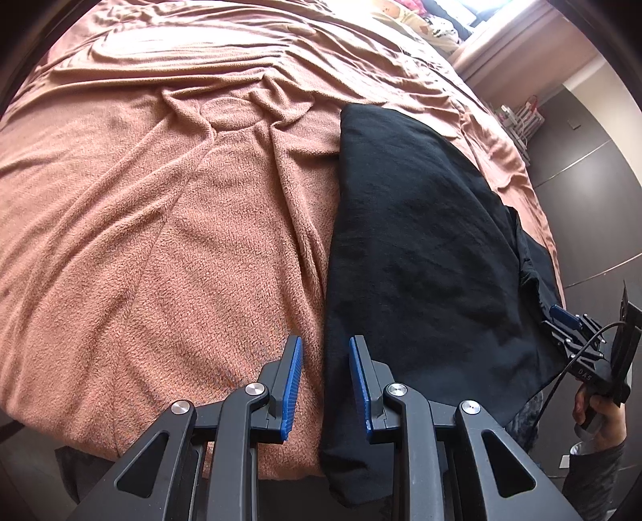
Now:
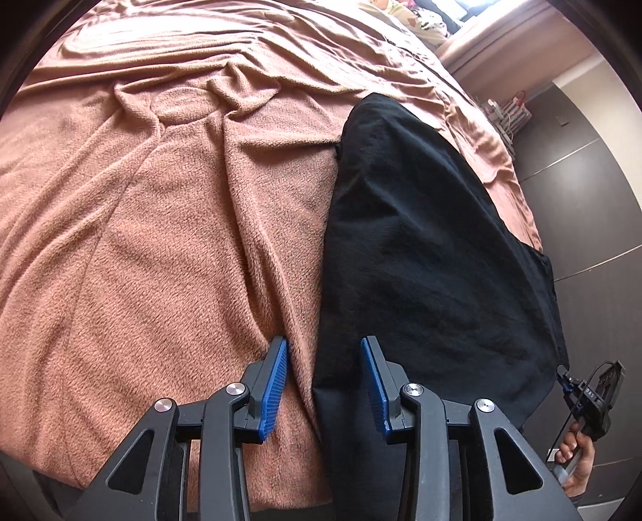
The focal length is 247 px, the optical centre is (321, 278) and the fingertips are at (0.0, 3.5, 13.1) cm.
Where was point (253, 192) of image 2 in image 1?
[302, 192]
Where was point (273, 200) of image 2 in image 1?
[318, 199]
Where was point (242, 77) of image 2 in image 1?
[279, 90]
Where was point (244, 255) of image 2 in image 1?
[297, 241]
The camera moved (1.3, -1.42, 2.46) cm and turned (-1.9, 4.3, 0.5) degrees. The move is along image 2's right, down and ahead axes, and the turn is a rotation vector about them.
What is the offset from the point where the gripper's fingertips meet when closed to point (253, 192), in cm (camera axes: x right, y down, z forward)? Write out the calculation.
Match in image 1: (302, 192)
Lens distortion: too large to triangulate
Depth ~ 12.7 cm
Right of the camera ~ -3.8 cm
Down from the camera ~ -4.7 cm
From the fingertips = (right, down, depth) - fingertips = (-3.8, -4.7, 12.7) - (0.0, 3.5, 13.1) = (-3.8, -8.2, -0.4) cm
Between the fingers? no
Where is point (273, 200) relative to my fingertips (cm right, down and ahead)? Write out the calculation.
Match in image 1: (318, 199)
Lens distortion: small
Without the rotation = (318, 199) rotated by (1.9, -4.3, -0.5) degrees = (299, 190)
Parallax in x = 299 - 273 = 26 px
Pixels from centre = 299 - 321 = -22 px
Depth = (focal length * move right - pixels from centre * move ahead) / parallax = (247 * 1.3 - (-22) * 2.46) / 26 = (321.1 - (-54.12)) / 26 = 375.22 / 26 = 14.4 cm
Right of the camera ~ -3.0 cm
Down from the camera ~ -4.8 cm
From the fingertips = (right, down, depth) - fingertips = (-3.0, -4.8, 14.4) - (0.0, 3.5, 13.1) = (-3.0, -8.3, 1.3) cm
Between the fingers? no
